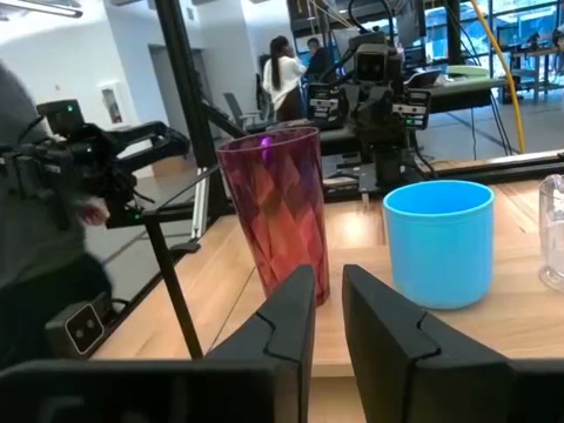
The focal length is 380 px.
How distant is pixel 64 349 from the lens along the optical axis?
41.3cm

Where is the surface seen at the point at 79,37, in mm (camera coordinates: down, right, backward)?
(-1969, -2283, -4399)

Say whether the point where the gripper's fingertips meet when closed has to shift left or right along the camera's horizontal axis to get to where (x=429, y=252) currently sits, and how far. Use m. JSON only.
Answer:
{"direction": "right", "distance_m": 0.098}

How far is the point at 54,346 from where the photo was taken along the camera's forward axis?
0.41 metres

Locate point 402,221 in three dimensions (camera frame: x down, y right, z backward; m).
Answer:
(0.008, 0.093, -0.291)

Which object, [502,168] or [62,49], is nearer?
[502,168]

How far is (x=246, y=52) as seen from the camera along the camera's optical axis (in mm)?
4580

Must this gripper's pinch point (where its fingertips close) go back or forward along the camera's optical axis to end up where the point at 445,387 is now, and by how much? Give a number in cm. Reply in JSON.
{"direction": "back", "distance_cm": 5.8}

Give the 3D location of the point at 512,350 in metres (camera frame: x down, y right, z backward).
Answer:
(0.098, 0.163, -0.259)

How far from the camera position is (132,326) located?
1.562 ft

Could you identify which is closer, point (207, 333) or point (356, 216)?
point (207, 333)

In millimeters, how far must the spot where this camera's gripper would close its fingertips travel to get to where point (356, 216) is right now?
578

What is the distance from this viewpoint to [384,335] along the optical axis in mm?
71

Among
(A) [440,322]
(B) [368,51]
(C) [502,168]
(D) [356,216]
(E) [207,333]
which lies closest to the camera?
(A) [440,322]

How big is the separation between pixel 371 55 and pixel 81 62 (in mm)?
4828

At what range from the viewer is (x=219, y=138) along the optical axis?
798 millimetres

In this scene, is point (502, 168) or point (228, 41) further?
point (228, 41)

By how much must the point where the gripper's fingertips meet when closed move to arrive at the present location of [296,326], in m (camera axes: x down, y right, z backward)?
(0.001, -0.013, 0.039)

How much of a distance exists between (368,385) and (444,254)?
22.9cm

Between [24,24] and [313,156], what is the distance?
5363mm

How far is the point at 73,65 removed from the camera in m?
4.47

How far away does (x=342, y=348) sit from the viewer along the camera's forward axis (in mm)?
296

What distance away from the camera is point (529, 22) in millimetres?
4180

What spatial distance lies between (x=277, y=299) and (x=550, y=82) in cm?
544.7

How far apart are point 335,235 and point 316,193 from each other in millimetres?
300

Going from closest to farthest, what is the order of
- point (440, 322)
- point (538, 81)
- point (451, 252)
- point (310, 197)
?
point (440, 322), point (451, 252), point (310, 197), point (538, 81)

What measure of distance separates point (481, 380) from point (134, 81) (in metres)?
5.21
